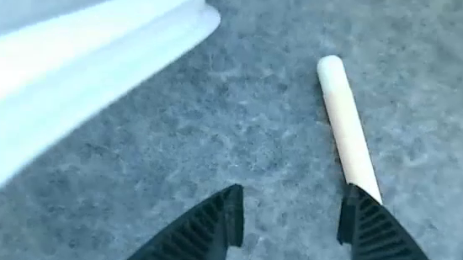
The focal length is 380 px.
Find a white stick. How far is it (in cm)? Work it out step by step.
Location: (346, 125)
Edge pixels: (334, 135), (362, 127)
Span in pixels = sqrt((362 - 334)**2 + (135 - 127)**2) = 29 px
Real span ~ 1.2 cm
Distance from the camera = focal length * real span / span in pixels = 380 * 1.2 / 29 = 15.7 cm
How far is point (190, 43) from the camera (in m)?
0.17
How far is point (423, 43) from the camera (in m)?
0.17
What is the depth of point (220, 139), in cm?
16.8
